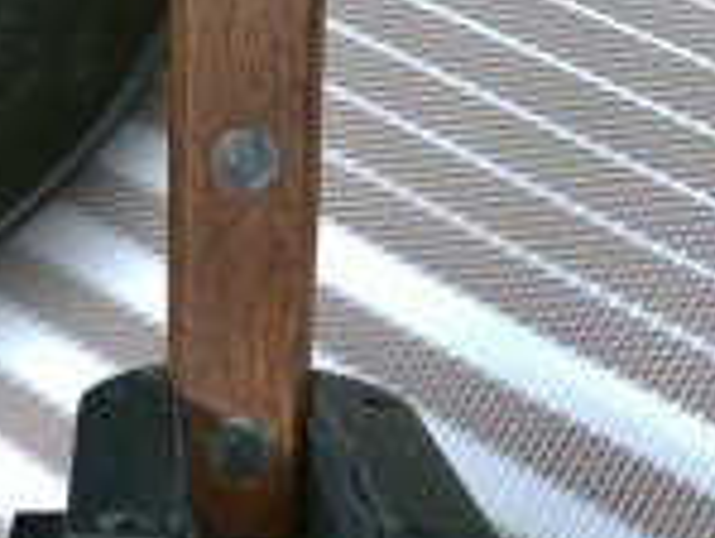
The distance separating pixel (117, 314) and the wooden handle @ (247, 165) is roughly 12 centimeters.
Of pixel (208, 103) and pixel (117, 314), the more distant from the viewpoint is pixel (117, 314).
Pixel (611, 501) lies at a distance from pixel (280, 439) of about 11 centimeters.
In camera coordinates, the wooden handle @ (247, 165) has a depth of 9 centimeters.
